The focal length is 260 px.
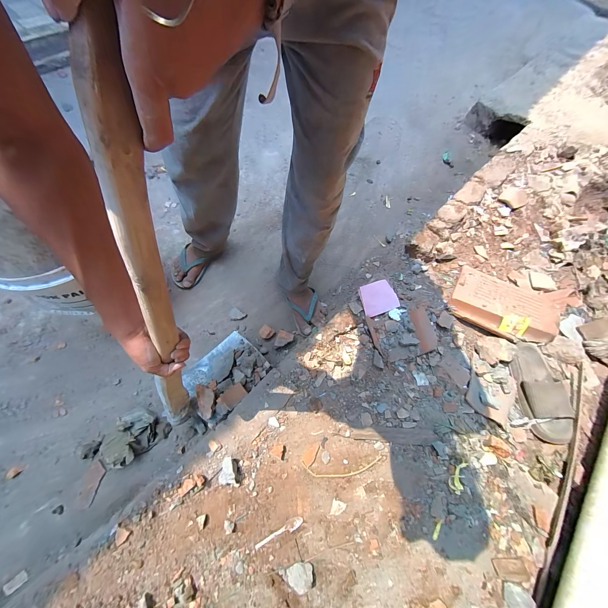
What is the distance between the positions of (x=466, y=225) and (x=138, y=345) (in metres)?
1.06

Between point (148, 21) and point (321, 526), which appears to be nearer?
point (148, 21)

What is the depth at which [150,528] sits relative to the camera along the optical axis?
53.7 centimetres

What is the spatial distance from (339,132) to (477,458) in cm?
78.4

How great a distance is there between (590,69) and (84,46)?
7.861ft

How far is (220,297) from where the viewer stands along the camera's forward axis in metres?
0.91

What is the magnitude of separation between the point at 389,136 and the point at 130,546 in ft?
5.86

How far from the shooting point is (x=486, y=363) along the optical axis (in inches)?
28.36

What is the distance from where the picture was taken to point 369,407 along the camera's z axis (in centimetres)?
67.9

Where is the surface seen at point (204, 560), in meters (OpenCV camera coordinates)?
(-0.209, 0.539, 0.538)

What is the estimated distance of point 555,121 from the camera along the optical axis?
1.13m

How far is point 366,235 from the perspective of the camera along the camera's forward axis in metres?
1.07

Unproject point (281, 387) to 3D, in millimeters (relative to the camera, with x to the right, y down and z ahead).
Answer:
(-60, 219, 671)

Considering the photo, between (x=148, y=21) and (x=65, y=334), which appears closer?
(x=148, y=21)

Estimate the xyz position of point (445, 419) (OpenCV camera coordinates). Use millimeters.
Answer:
(371, 302, 670)

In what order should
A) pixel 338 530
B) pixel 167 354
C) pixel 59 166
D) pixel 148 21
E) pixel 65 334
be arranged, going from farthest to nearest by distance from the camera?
1. pixel 65 334
2. pixel 338 530
3. pixel 167 354
4. pixel 59 166
5. pixel 148 21

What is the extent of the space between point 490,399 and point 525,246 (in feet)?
1.88

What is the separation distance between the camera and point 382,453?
627 mm

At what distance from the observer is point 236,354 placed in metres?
0.73

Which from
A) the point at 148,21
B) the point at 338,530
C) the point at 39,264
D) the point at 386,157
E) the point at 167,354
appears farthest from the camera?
the point at 386,157

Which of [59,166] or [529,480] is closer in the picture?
[59,166]

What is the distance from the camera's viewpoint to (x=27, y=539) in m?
0.61

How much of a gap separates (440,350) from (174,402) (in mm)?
720
